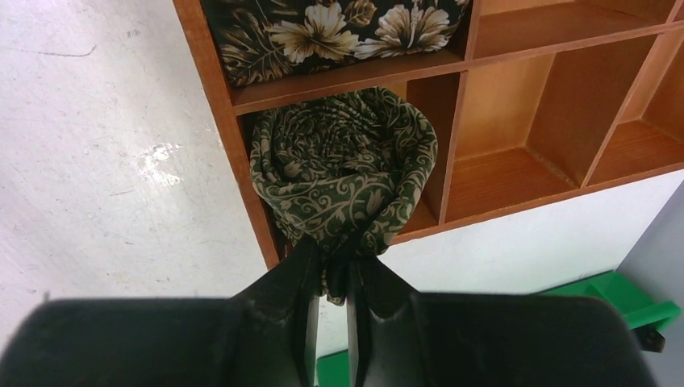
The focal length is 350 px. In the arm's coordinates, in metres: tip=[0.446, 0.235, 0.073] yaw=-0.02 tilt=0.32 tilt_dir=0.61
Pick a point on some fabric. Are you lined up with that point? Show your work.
Fabric: at (281, 38)
Spot straight below the gripper: (306, 163)
Error right in the image ≈ -0.013 m
Error up in the image ≈ 0.079 m
Image right, in the arm's axes = (cos(yaw), sin(yaw)) = (cos(-0.02), sin(-0.02)) = (1.000, -0.020)
Image up, in the arm's axes = (-sin(yaw), cos(yaw)) = (0.020, 1.000)
Move = error right × image right + error up × image up = -0.013 × (1.000, -0.020) + 0.079 × (0.020, 1.000) = (-0.011, 0.079) m
Goal = tip + move = (0.446, 0.235) + (-0.011, 0.079) = (0.435, 0.314) m
Distance to move = √((-0.011)² + 0.079²) = 0.080 m
Lined up (within 0.02 m)? 0.080 ≥ 0.02, so no
